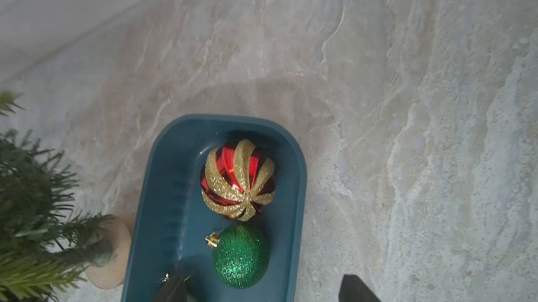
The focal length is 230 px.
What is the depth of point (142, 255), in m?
0.233
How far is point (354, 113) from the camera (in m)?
0.252
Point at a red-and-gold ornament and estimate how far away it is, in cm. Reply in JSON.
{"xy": [238, 186], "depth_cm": 20.5}
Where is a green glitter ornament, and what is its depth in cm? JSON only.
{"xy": [241, 254], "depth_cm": 21.7}
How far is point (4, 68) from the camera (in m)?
0.429
